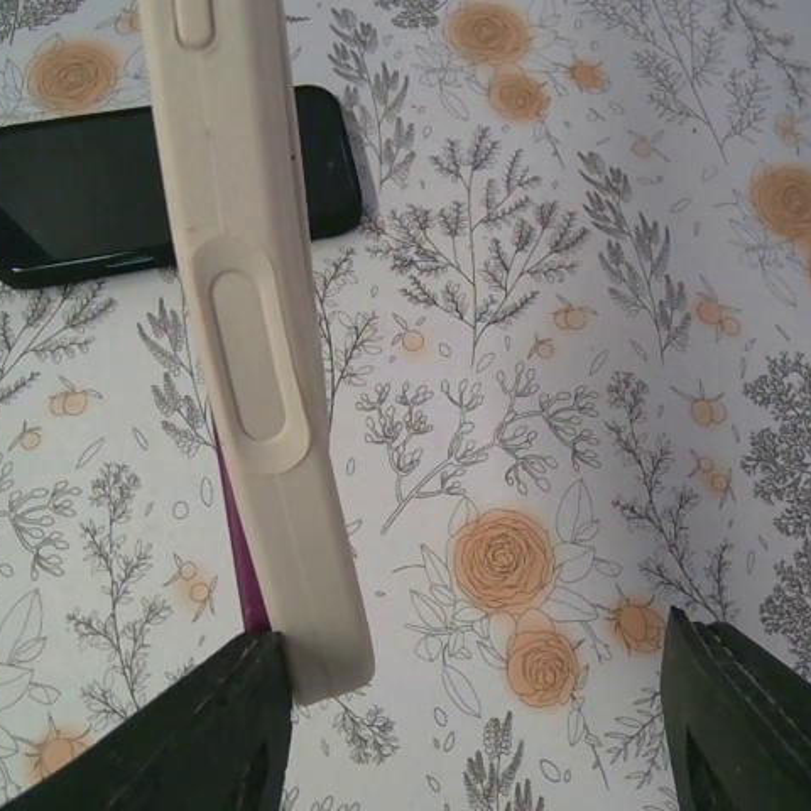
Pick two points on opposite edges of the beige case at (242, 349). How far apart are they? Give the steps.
True size ≈ 1.3 cm
Edges: (200, 355), (314, 339)
Apparent size = sqrt((314 - 200)^2 + (355 - 339)^2) = 115 px
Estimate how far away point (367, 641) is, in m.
0.097
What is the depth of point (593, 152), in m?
0.341
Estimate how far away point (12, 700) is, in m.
0.243
